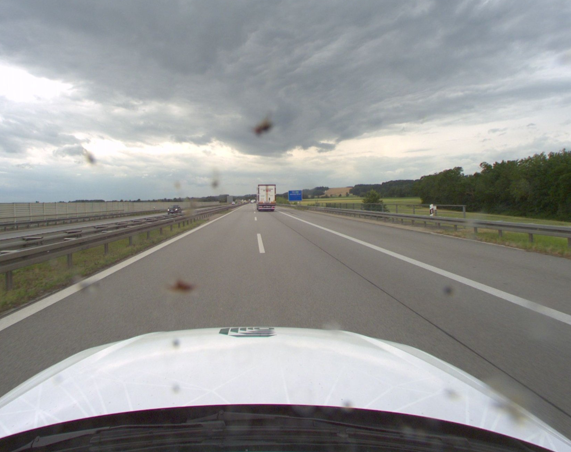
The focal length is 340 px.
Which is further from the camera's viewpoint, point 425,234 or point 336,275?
point 425,234

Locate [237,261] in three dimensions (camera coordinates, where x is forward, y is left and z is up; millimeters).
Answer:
(8623, 1273, -880)

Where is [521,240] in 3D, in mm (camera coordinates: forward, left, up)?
(12669, -7891, -404)

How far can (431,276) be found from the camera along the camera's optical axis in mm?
7419

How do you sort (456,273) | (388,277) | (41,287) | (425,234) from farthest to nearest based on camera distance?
1. (425,234)
2. (456,273)
3. (388,277)
4. (41,287)

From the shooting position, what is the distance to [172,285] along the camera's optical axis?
6.12 meters

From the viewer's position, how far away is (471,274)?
7.59 m

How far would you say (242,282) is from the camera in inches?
253

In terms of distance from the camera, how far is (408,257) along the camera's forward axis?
9673 mm

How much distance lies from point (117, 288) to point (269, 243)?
7157mm

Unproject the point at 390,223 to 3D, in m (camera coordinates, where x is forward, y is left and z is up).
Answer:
(22.54, -6.51, 0.26)

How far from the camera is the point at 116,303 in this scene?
4996mm

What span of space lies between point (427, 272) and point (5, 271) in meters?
7.92

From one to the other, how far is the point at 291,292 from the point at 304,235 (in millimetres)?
9820

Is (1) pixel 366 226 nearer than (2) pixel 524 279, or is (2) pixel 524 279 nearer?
(2) pixel 524 279

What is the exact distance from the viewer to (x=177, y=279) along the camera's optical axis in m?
6.60

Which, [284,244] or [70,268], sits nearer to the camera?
[70,268]

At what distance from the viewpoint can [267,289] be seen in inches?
240

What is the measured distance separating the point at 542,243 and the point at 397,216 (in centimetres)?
973

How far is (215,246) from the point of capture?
11.5 metres

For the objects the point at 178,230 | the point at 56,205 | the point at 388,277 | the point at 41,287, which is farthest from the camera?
the point at 56,205

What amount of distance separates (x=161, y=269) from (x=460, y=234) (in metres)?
12.3

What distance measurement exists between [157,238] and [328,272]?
880cm
